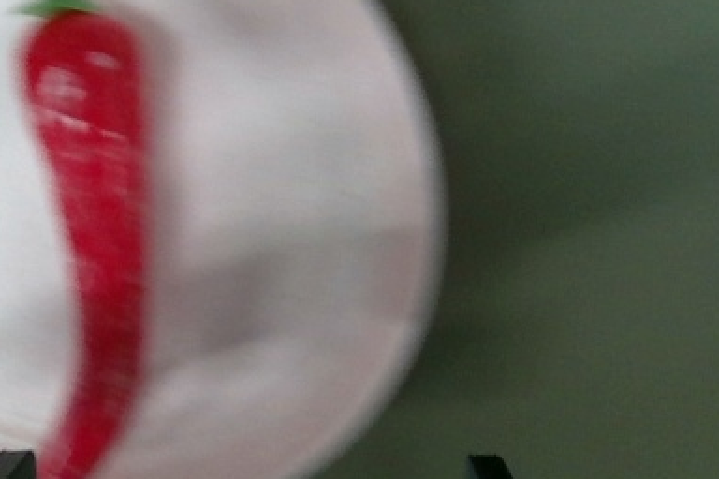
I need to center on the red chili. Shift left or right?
left
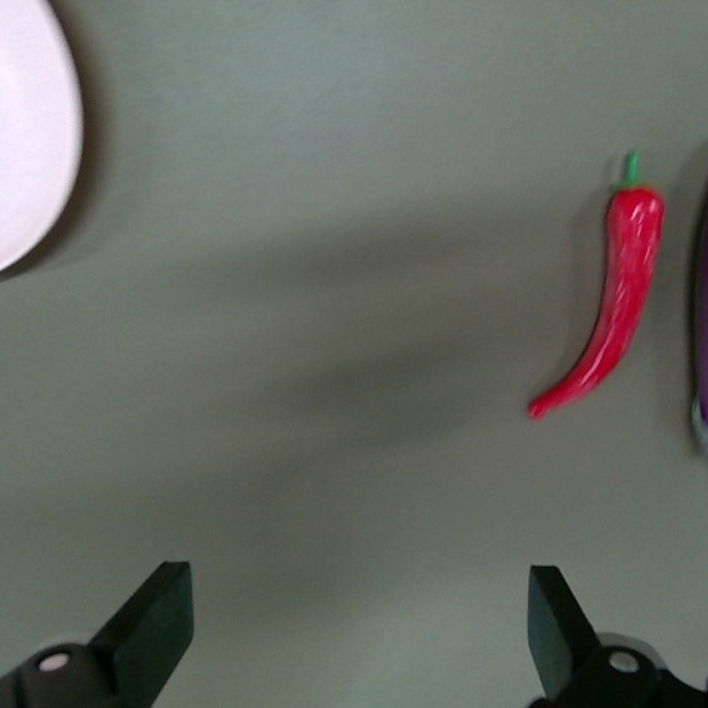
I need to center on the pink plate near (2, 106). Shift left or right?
left
